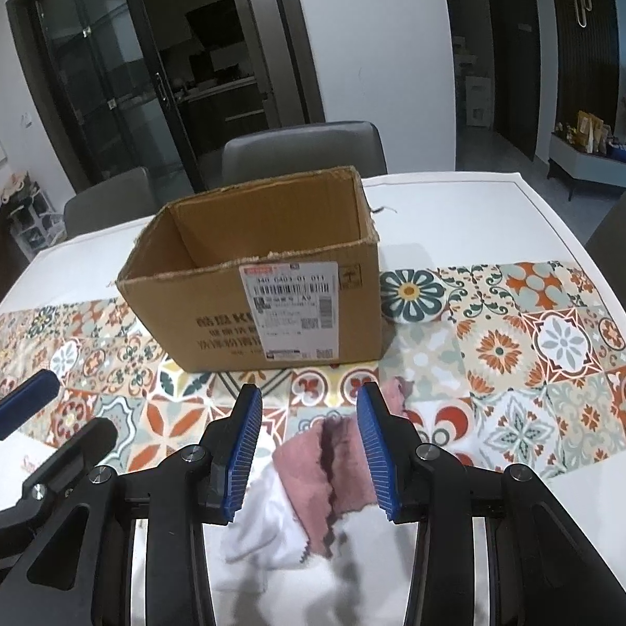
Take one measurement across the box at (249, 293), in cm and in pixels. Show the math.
Physical size ~ 20.3 cm
Edges: (241, 184), (255, 369)
Apparent size = sqrt((255 - 241)**2 + (369 - 184)**2) = 186 px
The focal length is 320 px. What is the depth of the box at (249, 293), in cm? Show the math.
Distance = focal length * physical size / apparent size = 320 * 20.3 / 186 = 34.9 cm
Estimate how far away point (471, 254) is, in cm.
40.7
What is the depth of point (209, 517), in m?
0.068
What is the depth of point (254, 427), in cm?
11.1
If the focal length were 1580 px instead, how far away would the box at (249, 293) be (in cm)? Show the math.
Distance = focal length * physical size / apparent size = 1580 * 20.3 / 186 = 172.4 cm
